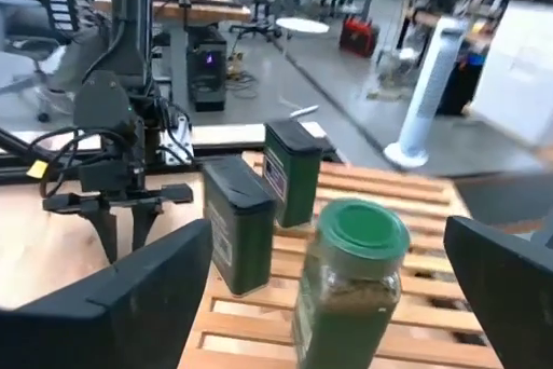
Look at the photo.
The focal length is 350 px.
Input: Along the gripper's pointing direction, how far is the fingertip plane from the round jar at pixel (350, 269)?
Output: Close to 0.037 m.
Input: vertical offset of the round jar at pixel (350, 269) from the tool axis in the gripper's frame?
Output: It's 0.038 m down in the gripper's frame.
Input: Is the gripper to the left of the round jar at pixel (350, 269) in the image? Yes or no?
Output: yes
